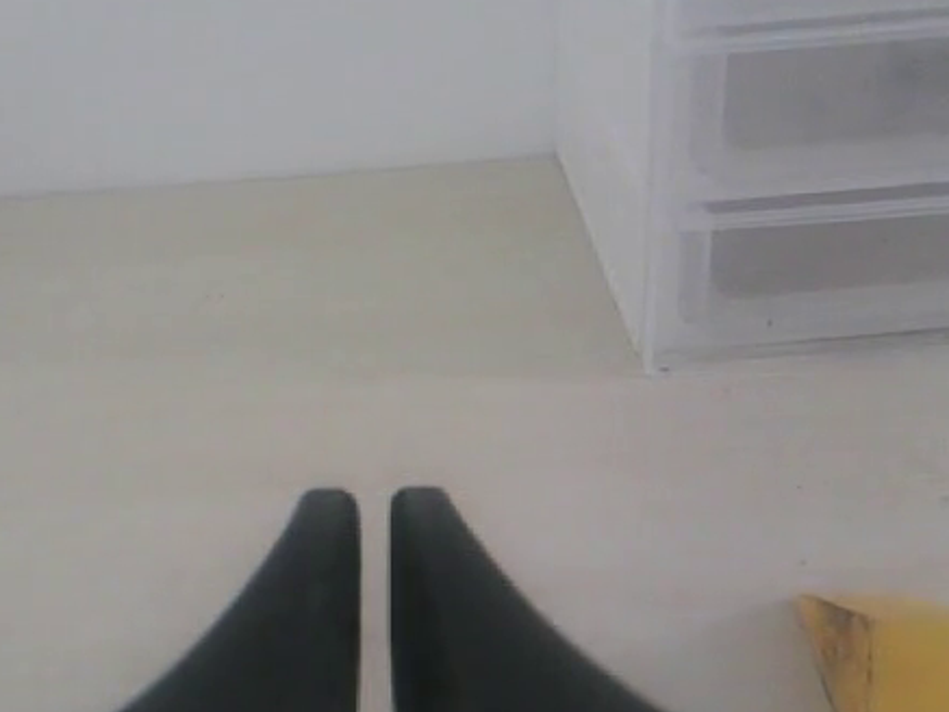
does the tool need to go right to center on the sponge
Yes or no?

Yes

How far up or down in the gripper frame must the TCP shift to be aligned with the sponge? Report lengths in cm. Leave out the unit. Positive means up.

-11.9

How far does the sponge lie from the point of view of this shot? Report lengths in cm. Leave out the unit.

28.4

